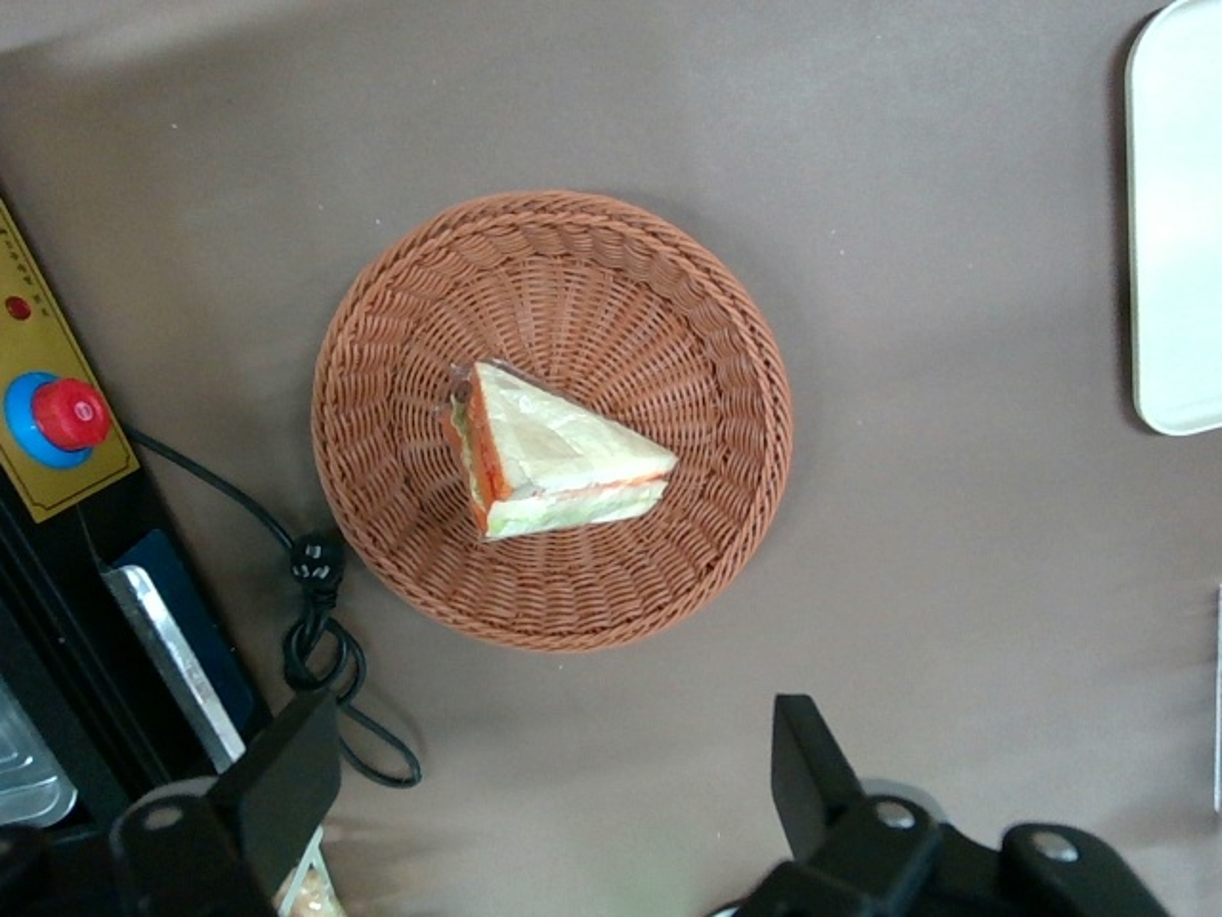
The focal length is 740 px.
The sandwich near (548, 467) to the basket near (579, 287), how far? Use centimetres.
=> Best guess: 12.8 centimetres.
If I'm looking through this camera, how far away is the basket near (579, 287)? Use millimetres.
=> The camera is 467 millimetres from the basket near (579, 287).
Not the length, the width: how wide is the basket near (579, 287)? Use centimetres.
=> Just about 29.3 centimetres.
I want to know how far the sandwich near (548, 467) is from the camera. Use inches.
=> Looks like 16.1 inches.
